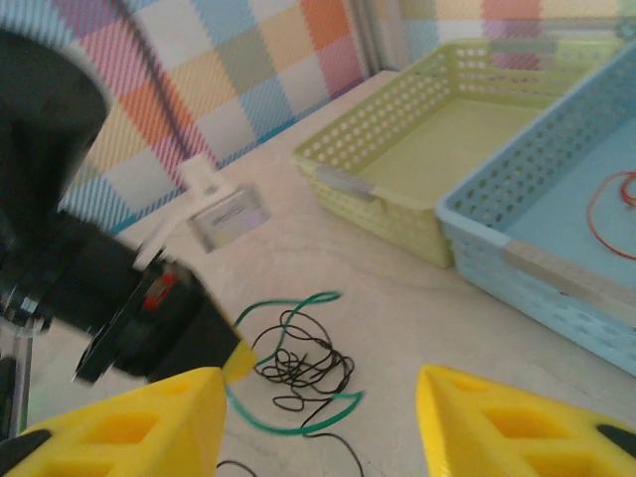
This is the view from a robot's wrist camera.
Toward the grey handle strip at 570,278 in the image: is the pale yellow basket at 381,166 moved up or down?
down

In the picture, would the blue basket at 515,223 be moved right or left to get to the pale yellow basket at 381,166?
left

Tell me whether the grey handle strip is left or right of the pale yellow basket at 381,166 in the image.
right

